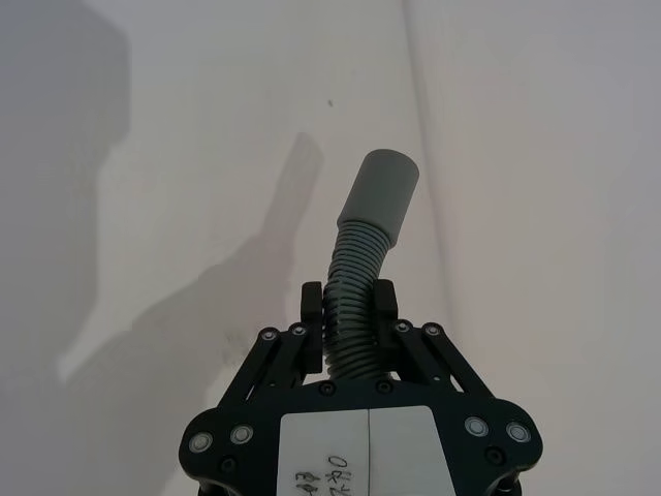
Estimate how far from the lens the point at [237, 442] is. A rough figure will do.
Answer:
Maybe 10 centimeters.
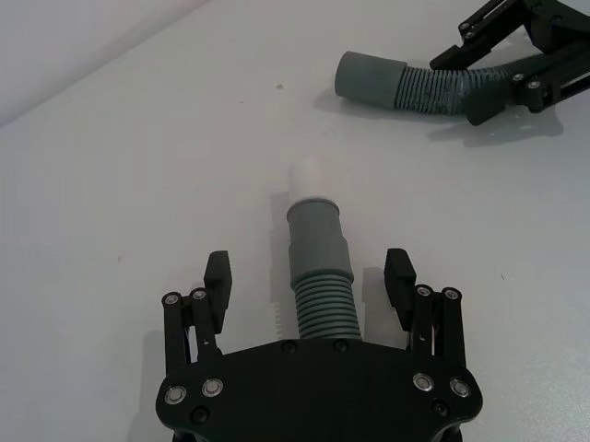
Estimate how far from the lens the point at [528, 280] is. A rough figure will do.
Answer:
Maybe 17 centimeters.
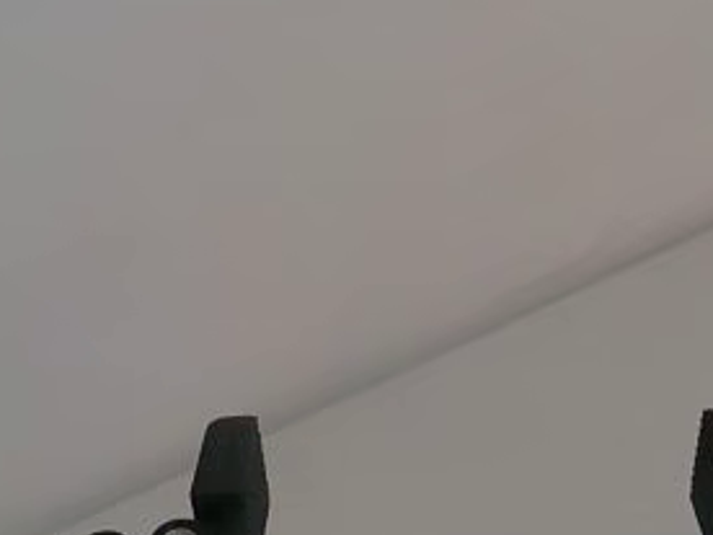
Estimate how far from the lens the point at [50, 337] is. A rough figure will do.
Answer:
Maybe 36 centimeters.
